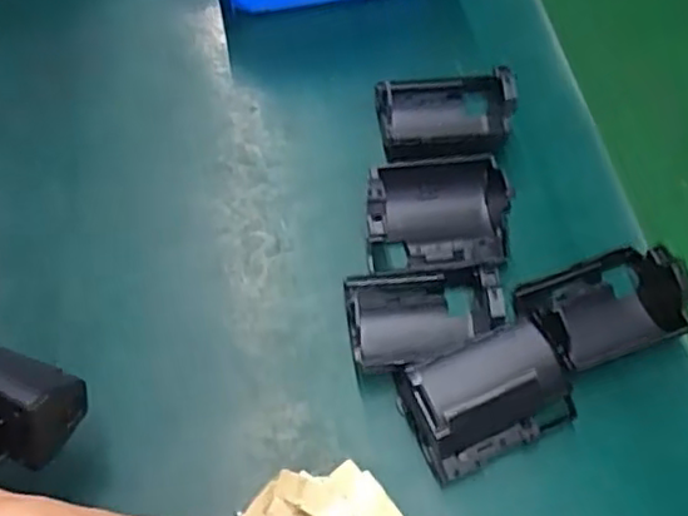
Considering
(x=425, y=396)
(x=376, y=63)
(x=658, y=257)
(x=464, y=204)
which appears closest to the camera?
(x=425, y=396)

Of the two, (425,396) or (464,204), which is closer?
(425,396)

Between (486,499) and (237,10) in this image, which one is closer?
(486,499)

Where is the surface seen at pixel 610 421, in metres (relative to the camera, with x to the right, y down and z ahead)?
(0.124, 0.076, 0.367)

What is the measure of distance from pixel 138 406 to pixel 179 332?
4.0 cm

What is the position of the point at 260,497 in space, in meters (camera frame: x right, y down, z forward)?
(-0.037, 0.105, 0.342)

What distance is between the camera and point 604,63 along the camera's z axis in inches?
19.70

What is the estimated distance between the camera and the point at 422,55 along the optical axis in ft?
1.502

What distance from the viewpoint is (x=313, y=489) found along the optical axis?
342 mm

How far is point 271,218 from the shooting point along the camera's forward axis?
415 millimetres

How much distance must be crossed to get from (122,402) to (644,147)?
0.336 meters

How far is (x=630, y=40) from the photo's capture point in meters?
0.500

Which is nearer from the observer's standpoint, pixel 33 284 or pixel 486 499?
pixel 486 499

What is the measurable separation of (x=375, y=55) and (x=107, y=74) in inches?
6.24

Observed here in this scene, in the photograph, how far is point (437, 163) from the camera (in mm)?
402

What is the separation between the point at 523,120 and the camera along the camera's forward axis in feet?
1.441

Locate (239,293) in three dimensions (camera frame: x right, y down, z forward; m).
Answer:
(-0.052, 0.018, 0.393)

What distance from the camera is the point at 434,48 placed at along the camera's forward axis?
0.461 meters

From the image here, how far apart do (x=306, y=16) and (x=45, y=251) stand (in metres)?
0.210

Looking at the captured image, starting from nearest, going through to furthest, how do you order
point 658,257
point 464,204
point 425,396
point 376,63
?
point 425,396
point 658,257
point 464,204
point 376,63

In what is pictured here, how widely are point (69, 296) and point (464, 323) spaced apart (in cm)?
19.6

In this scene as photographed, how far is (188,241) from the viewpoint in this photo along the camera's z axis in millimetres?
409

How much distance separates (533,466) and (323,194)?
0.561 ft
